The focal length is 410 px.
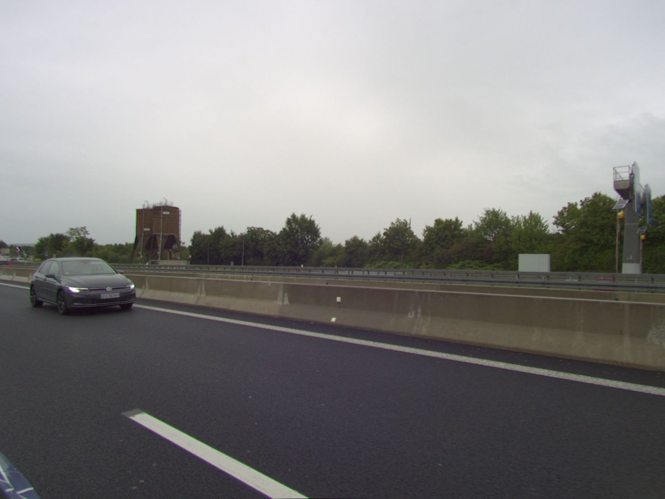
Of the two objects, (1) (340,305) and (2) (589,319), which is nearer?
(2) (589,319)

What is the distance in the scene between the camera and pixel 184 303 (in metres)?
12.3

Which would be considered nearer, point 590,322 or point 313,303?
point 590,322

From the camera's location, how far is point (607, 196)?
57.3 meters

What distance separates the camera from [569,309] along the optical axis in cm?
602

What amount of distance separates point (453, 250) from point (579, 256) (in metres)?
21.6

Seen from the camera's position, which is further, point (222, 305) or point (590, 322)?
point (222, 305)

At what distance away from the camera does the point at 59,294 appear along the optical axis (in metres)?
11.0

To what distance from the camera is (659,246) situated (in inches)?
1995

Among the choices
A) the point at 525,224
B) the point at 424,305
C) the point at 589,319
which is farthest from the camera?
the point at 525,224

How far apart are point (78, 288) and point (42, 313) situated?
1.15 m

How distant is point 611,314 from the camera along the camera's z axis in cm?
569

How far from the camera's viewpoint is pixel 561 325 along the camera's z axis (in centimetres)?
602

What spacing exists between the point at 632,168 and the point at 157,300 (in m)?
31.9

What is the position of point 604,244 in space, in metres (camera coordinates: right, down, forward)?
(35.27, -0.66, 54.96)

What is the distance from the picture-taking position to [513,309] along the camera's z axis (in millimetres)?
6451

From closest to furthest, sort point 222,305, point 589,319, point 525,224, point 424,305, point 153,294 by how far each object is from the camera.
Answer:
point 589,319 < point 424,305 < point 222,305 < point 153,294 < point 525,224

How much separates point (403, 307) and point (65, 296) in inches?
363

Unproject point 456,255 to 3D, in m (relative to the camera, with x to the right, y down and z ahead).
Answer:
(22.41, 1.01, 76.01)

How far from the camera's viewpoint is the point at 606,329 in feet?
18.7

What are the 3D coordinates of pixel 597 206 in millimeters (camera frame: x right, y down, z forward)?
(35728, -5610, 57153)

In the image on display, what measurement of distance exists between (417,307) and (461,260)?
7056cm

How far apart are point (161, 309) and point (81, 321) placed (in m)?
1.99
